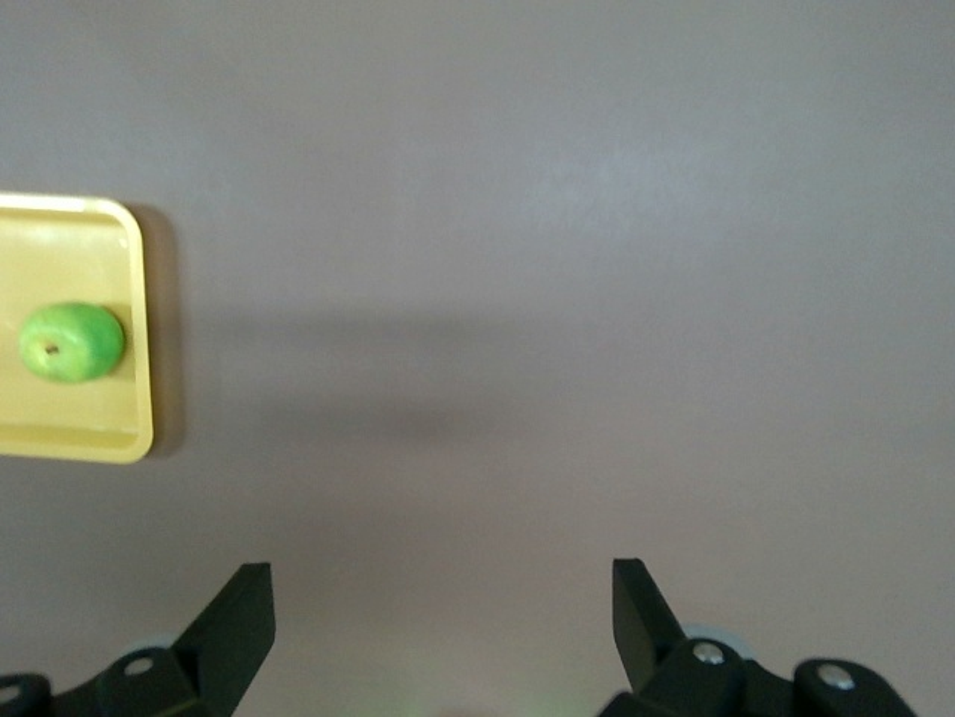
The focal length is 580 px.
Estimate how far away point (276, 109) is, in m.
0.540
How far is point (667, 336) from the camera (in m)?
0.554
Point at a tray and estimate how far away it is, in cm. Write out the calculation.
Location: (67, 247)
Opposite edges: (76, 197), (76, 459)
Size in pixels = 459 - 197 = 262 px
Actual size: about 26.3 cm
Depth = focal length * actual size / size in pixels = 580 * 26.3 / 262 = 58.2 cm
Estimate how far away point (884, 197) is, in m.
0.515
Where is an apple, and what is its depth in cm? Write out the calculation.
Location: (70, 342)
Opposite edges: (67, 304), (76, 381)
Size in pixels = sqrt((76 - 67)^2 + (381 - 304)^2) = 78 px
Actual size: about 7.3 cm
Depth = focal length * actual size / size in pixels = 580 * 7.3 / 78 = 54.3 cm
